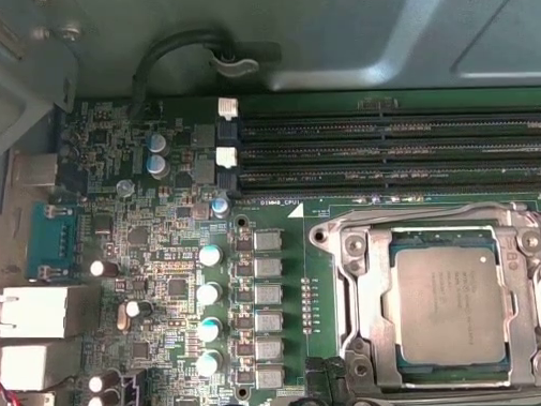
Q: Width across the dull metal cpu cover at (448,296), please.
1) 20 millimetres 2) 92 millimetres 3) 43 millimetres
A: 3
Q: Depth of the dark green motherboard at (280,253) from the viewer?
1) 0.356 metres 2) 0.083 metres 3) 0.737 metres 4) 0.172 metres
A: 4
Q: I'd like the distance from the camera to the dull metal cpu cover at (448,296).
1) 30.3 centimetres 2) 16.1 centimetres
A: 2
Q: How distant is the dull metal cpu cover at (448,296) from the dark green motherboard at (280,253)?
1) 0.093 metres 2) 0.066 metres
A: 2
